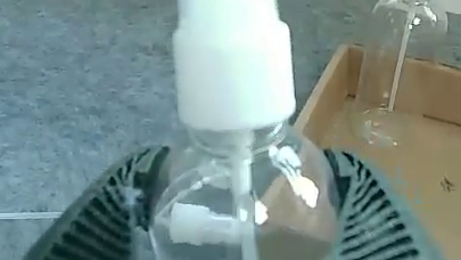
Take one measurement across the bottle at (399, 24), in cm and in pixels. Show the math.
Real size ~ 4.0 cm
Endpoints: (371, 16), (443, 38)
Apparent size = sqrt((443 - 371)**2 + (38 - 16)**2) = 75 px
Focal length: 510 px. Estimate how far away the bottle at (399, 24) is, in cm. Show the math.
Depth = focal length * real size / apparent size = 510 * 4.0 / 75 = 27.2 cm
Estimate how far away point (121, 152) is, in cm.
30.3
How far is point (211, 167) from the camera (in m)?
0.099
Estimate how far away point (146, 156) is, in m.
0.111
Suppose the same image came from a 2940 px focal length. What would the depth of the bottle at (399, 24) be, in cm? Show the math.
Depth = focal length * real size / apparent size = 2940 * 4.0 / 75 = 156.8 cm
